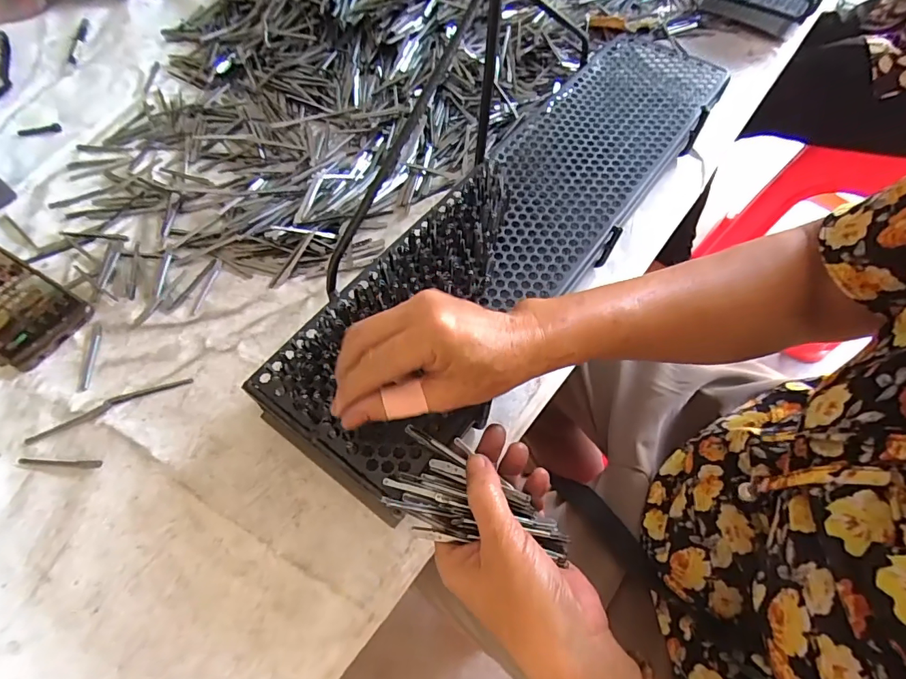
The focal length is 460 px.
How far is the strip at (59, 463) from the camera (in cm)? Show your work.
Edge pixels: (17, 462), (102, 464)
Actual span ~ 6.6 cm
Span in pixels = sqrt((102 - 17)**2 + (464 - 462)**2) = 85 px
Distance = focal length * actual span / span in pixels = 460 * 6.6 / 85 = 35.7 cm
